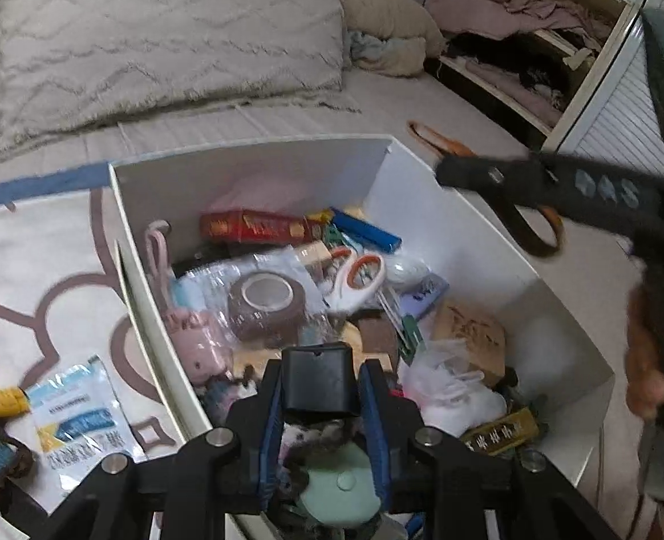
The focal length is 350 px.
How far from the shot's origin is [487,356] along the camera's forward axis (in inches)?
9.43

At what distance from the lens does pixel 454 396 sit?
0.191 metres

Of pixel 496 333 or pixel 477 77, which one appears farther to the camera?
pixel 477 77

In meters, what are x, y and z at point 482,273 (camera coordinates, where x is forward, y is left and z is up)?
(0.289, -0.133, -0.003)

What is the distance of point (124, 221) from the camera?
0.155 metres

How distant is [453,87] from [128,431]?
124.7cm

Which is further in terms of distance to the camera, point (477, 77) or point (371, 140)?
point (477, 77)

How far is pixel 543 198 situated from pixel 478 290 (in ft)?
0.692

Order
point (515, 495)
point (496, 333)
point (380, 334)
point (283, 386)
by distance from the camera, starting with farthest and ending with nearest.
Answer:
point (496, 333)
point (380, 334)
point (283, 386)
point (515, 495)

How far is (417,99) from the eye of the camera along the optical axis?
825mm

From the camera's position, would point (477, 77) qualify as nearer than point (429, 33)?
No

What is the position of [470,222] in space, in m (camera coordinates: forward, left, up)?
(0.286, -0.120, 0.041)

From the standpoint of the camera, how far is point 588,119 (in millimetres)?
708

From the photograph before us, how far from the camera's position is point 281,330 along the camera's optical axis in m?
0.191

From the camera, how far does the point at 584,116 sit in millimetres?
712

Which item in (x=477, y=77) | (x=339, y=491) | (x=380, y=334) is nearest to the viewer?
(x=339, y=491)

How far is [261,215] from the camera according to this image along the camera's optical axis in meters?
0.240

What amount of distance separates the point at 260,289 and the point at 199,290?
38 mm

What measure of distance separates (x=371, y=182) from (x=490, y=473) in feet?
1.080

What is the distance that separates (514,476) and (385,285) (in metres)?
0.213

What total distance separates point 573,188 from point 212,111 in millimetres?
531

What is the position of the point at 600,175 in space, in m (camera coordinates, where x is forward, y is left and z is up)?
(0.082, -0.084, 0.030)

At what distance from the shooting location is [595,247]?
641 millimetres
